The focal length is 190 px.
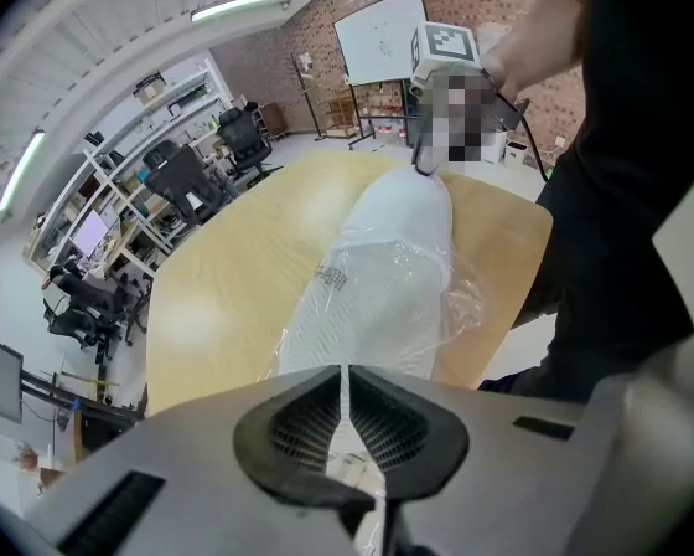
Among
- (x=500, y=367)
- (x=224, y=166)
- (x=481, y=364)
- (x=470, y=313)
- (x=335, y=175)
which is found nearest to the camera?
(x=481, y=364)

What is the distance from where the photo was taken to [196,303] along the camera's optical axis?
258 millimetres

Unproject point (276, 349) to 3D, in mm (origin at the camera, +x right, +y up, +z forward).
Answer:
(-72, -74, 181)

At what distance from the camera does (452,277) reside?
0.574 ft

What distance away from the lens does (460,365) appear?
0.132m

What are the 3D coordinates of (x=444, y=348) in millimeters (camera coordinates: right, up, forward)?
(82, -59, 143)

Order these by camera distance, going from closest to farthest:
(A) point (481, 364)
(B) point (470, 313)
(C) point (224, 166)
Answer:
(A) point (481, 364) → (B) point (470, 313) → (C) point (224, 166)

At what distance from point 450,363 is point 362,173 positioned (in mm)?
349

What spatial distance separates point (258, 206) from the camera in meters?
0.381

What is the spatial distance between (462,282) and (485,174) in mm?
2046

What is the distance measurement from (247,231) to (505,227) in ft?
1.362

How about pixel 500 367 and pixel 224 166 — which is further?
pixel 224 166

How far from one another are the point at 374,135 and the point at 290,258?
3.248 metres

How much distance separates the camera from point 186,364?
0.196 meters

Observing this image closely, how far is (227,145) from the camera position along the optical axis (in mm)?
2075

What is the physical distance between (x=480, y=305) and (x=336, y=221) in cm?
21.3

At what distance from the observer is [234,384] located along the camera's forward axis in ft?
0.550

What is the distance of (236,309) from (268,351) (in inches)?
3.40

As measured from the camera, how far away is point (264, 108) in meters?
3.704

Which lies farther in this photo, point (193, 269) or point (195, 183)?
point (195, 183)

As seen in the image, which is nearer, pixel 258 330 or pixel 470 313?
pixel 470 313

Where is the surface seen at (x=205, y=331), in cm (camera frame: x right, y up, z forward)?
(-19.8, -7.6, 21.9)

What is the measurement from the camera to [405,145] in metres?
2.123
